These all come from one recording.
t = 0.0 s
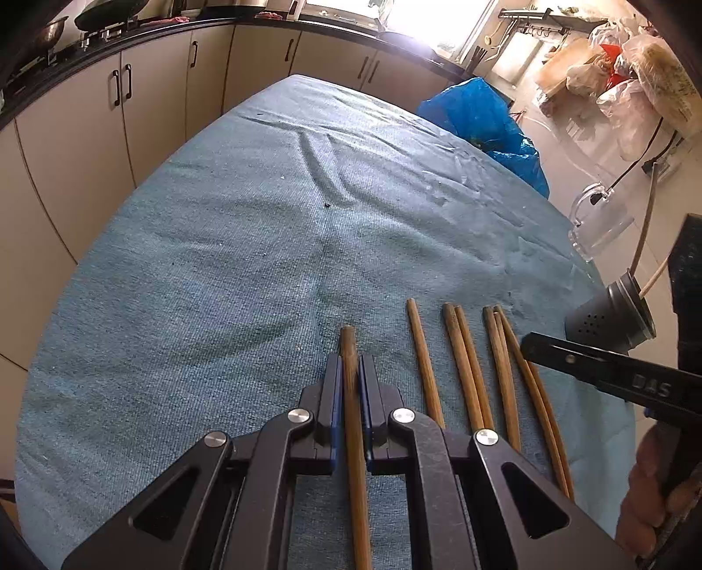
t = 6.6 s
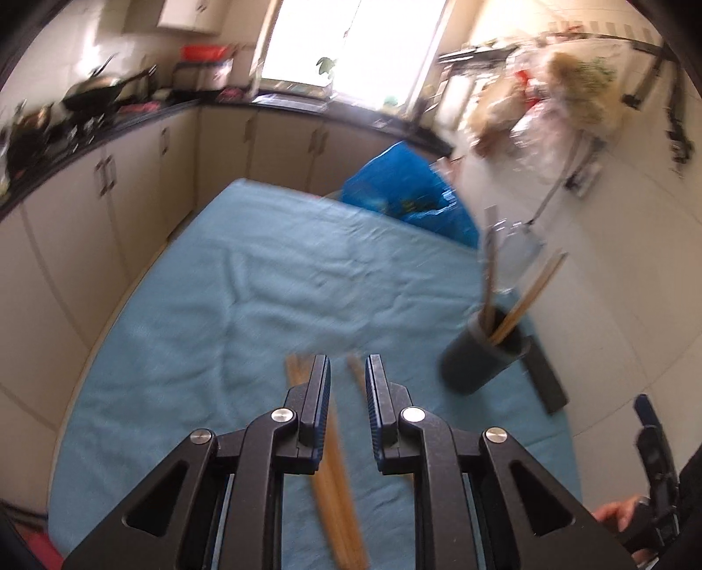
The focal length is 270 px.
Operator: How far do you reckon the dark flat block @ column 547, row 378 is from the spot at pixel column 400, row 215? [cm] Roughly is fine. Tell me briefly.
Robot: approx 66 cm
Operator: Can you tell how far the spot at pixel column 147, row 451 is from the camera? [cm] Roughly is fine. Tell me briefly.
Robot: Its depth is about 16 cm.
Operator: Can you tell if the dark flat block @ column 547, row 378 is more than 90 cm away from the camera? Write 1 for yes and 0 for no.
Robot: 0
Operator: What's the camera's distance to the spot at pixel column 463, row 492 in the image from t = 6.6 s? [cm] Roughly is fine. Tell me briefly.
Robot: Looks like 5 cm.
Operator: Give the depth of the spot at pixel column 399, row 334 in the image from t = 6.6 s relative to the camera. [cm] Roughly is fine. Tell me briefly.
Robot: That's 36 cm.
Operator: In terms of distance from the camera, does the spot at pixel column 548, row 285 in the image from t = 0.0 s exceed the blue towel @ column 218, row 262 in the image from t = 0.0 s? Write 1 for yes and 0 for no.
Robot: 1
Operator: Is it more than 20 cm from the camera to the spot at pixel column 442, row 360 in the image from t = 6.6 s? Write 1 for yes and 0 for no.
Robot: 1
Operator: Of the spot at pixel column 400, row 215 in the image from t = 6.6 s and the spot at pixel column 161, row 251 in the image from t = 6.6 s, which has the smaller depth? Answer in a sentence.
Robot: It looks like the spot at pixel column 400, row 215 in the image from t = 6.6 s is nearer.
